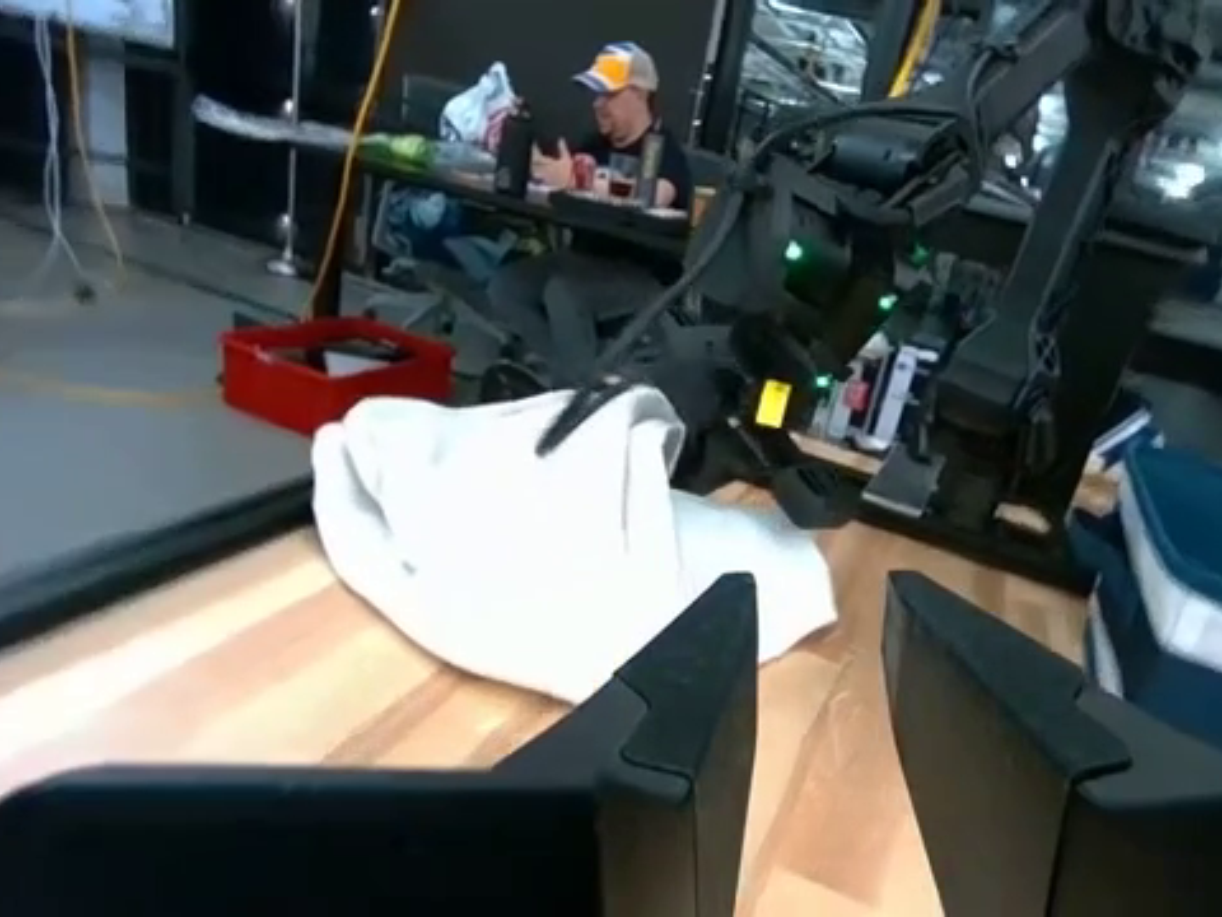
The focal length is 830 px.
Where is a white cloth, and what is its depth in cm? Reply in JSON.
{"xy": [530, 559], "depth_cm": 44.2}
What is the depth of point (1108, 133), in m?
0.568
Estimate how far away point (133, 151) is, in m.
4.471
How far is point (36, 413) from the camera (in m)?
2.234
